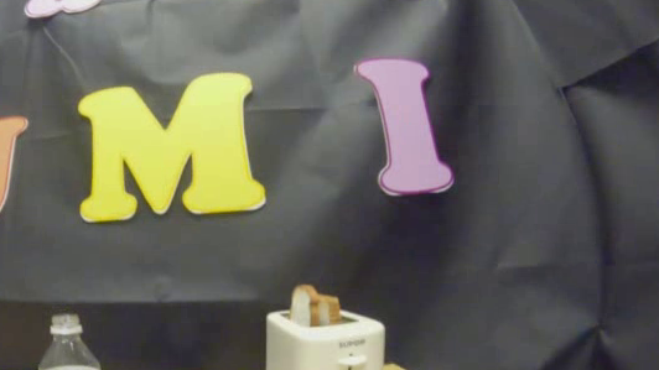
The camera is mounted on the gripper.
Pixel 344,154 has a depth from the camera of 0.74 m.
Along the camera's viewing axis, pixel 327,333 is 0.44 m out.
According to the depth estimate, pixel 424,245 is 0.72 m from the camera.
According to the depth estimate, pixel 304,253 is 0.68 m from the camera.
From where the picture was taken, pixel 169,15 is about 0.83 m away.
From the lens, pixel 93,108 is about 0.70 m away.
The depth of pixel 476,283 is 0.71 m.
